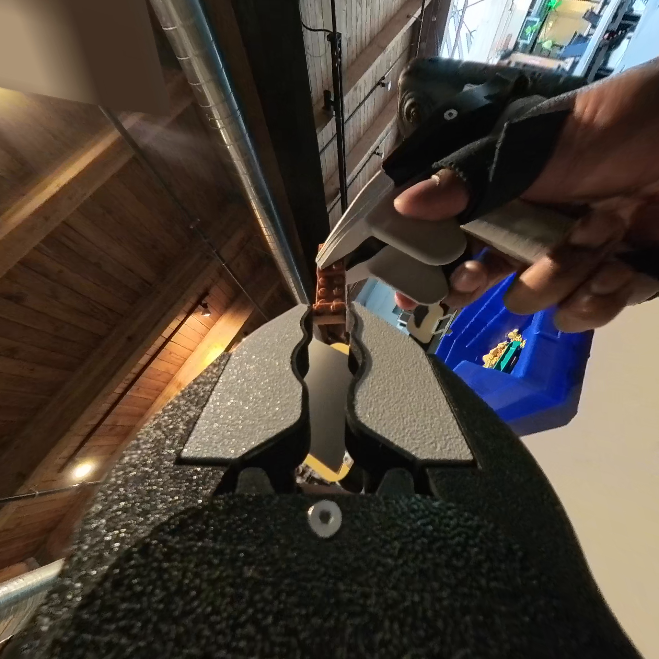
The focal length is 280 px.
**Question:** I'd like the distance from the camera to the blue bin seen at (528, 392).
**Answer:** 29.2 centimeters

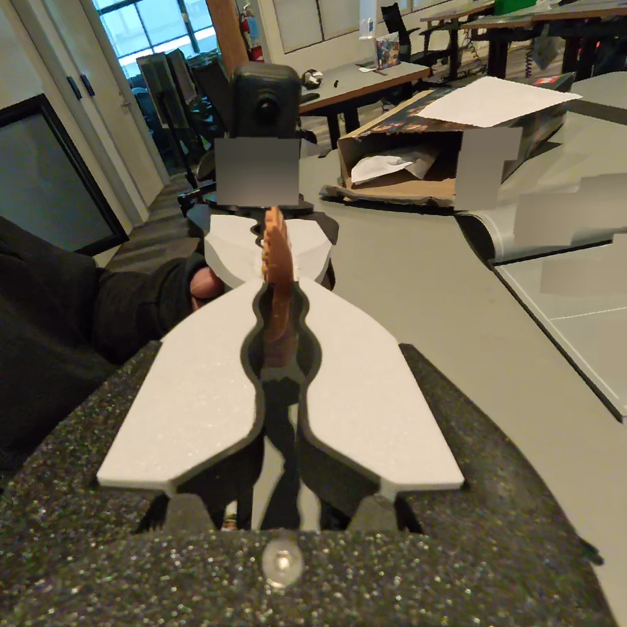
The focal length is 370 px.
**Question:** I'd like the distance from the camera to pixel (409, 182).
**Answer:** 60.7 centimeters

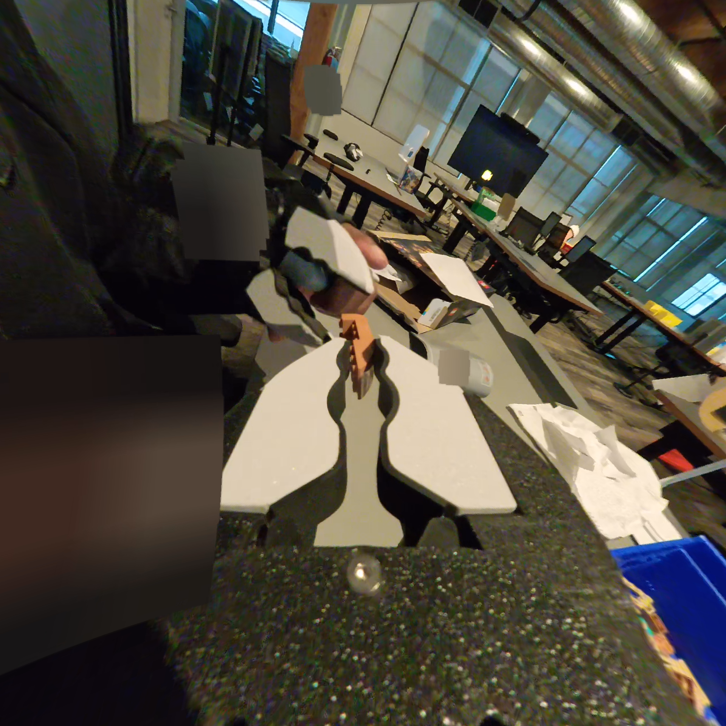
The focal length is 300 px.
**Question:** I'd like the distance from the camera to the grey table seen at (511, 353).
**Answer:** 74.4 centimeters

